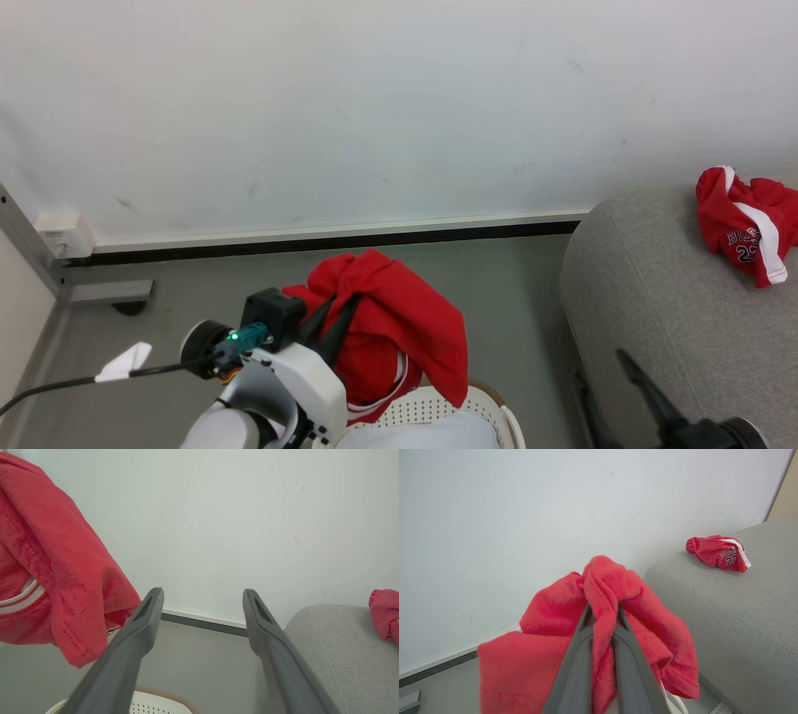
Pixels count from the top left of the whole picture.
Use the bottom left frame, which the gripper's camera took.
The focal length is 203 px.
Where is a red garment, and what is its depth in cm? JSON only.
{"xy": [45, 540], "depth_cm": 17.3}
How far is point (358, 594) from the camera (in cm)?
69.2
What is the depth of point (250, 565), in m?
0.746
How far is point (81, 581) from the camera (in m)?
0.182
